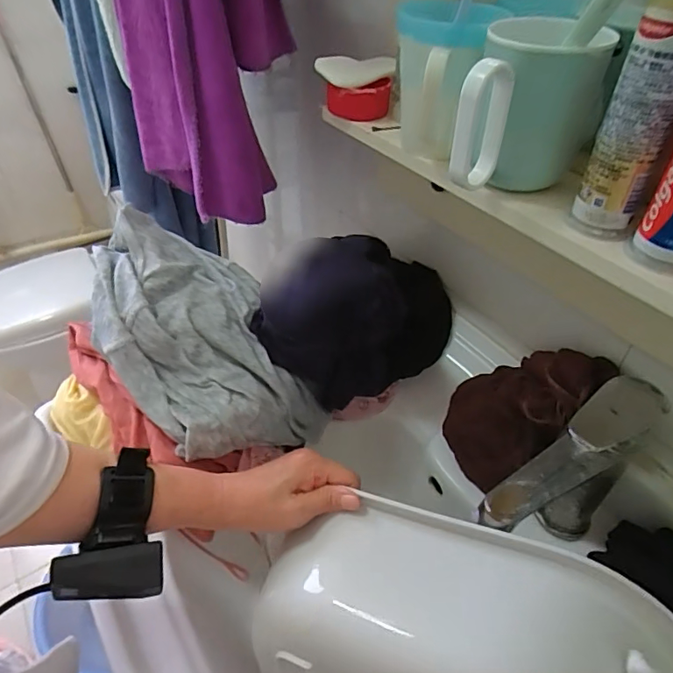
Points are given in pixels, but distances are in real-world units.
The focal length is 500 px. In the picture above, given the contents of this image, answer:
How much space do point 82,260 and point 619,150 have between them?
155.8 centimetres

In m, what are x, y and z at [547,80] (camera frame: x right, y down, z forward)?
(0.143, -0.174, 0.339)

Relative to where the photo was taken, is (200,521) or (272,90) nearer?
(200,521)

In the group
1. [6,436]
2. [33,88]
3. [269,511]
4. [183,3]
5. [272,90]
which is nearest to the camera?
[6,436]

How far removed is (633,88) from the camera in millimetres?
284

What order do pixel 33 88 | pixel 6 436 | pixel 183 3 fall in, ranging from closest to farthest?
1. pixel 6 436
2. pixel 183 3
3. pixel 33 88

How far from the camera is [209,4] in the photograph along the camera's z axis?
491 millimetres

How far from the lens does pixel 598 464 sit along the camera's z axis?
14.65 inches

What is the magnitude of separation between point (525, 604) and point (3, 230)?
5.966ft

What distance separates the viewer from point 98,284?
462 millimetres

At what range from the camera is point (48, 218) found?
1660 millimetres

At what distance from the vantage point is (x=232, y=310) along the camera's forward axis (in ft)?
1.593

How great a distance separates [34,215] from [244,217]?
55.07 inches

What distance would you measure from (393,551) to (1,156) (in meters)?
1.750

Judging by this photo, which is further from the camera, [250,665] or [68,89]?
[68,89]

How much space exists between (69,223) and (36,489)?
1.599m

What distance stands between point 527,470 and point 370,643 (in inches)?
6.61

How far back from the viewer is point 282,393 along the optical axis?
19.24 inches

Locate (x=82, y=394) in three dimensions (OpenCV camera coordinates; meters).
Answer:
(-0.255, 0.059, 0.507)

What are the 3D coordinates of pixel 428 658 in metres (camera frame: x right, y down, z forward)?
(0.061, 0.214, 0.330)

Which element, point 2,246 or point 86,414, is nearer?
point 86,414

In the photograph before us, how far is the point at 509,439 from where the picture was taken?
481mm

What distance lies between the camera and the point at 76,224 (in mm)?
1694
